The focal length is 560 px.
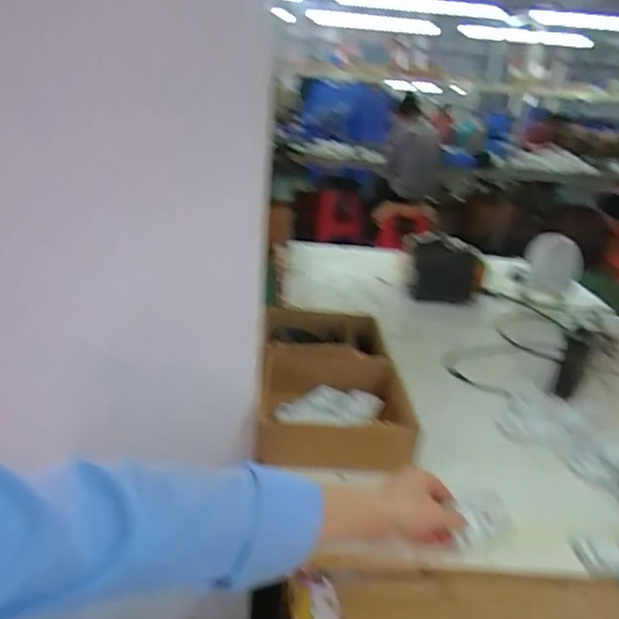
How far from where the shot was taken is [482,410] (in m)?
0.87

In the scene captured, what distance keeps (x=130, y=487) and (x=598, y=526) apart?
52.6 cm

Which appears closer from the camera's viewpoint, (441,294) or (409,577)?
(409,577)

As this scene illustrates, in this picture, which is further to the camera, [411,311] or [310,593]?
[411,311]

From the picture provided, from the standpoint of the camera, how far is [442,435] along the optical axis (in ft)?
2.58

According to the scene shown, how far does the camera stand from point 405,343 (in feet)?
3.50

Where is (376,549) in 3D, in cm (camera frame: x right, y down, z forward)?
(6.8, 24.4, 56.6)

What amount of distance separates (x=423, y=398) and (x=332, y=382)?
0.15m

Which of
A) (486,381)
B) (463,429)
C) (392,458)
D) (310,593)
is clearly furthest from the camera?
(486,381)

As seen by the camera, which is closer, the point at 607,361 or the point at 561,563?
the point at 561,563

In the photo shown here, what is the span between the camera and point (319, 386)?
0.84 meters

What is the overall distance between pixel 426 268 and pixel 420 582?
2.650ft

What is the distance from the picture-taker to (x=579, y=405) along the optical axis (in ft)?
2.92

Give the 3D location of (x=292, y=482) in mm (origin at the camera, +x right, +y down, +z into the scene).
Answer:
(-15, 148, 478)

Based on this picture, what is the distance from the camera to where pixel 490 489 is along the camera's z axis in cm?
68.2

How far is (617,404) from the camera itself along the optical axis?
91.8cm

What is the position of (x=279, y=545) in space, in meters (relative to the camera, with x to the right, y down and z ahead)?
(-0.024, 0.185, 0.438)

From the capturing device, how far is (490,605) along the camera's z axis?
0.54m

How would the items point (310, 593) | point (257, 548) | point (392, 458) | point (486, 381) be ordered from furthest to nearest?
point (486, 381) > point (392, 458) > point (310, 593) > point (257, 548)

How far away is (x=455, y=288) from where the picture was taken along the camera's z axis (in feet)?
4.18

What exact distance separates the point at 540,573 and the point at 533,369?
506 mm

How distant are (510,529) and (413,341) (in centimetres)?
48.9

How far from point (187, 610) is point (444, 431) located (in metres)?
0.52
